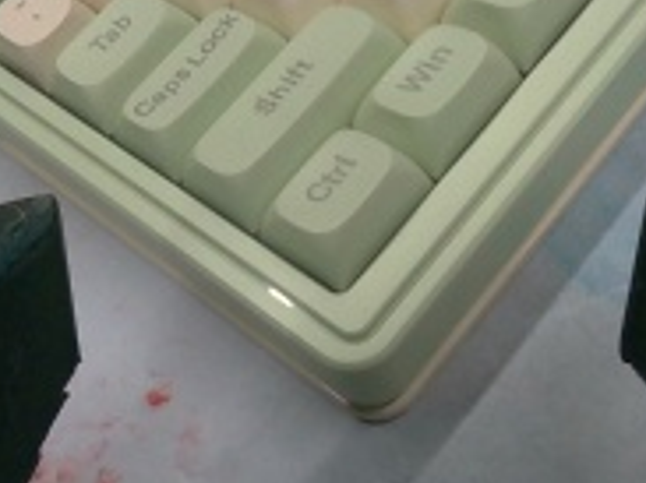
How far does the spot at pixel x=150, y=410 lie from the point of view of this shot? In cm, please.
13.8 cm
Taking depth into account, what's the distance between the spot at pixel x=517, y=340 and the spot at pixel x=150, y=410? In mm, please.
66 mm
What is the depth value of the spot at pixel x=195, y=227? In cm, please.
12.6 cm
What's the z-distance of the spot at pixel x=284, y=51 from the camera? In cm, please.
13.1 cm
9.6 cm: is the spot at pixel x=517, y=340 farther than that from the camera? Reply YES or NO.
YES
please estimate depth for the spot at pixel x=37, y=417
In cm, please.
9.1 cm
